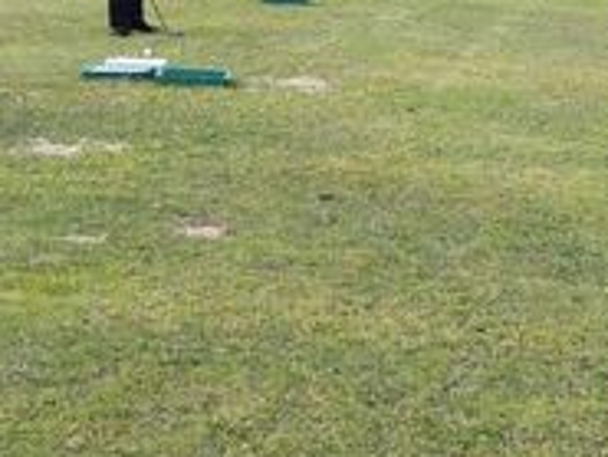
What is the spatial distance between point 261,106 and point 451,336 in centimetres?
430

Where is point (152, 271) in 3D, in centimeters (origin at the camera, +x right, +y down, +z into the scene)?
(-58, 16, 634)

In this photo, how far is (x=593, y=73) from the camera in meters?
12.2

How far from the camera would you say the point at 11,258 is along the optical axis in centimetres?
642

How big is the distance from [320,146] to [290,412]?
3986 millimetres

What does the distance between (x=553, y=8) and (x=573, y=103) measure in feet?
19.5

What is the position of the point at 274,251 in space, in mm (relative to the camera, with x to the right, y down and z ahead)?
(-120, 93, 6745)

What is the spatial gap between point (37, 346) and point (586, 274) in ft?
8.06

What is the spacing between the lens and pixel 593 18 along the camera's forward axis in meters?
16.0

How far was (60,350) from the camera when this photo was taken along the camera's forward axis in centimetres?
542

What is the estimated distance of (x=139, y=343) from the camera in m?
5.54

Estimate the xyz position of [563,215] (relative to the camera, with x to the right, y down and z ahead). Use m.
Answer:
(1.24, -0.06, 7.69)

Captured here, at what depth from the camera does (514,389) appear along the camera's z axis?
5.37 m

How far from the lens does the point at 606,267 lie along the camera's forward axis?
689 cm

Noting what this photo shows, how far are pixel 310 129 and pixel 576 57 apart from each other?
4.42 meters

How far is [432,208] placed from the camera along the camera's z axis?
7636 millimetres

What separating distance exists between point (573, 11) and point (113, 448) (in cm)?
1245

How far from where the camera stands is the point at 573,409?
17.2 feet
